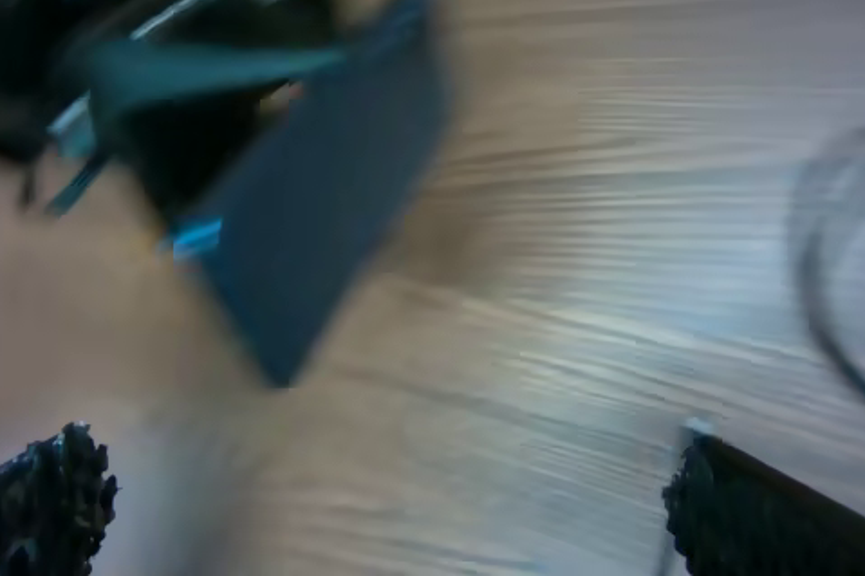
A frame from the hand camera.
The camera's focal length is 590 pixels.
Which way, and how far, should the hand shift sideways to be centered on the phone located at column 324, row 197, in mm?

24 mm left

For the phone located at column 324, row 197, give the up-or-down offset from the gripper's boresight in the wrist image. Report lengths in mm.

9 mm up

